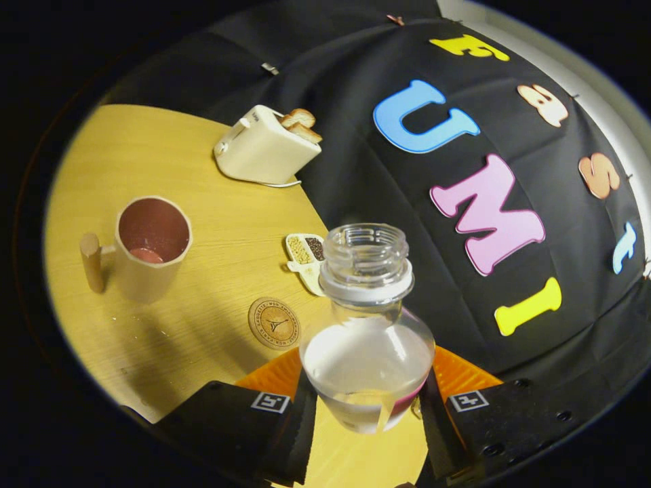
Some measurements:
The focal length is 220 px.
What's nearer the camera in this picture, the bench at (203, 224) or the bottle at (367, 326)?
The bottle.
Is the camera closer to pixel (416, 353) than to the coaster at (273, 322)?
Yes.
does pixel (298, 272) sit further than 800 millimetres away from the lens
No.
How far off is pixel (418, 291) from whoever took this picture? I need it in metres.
0.653 metres.
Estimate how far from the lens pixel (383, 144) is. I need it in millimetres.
636 millimetres.
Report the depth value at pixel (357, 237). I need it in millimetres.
88 millimetres.
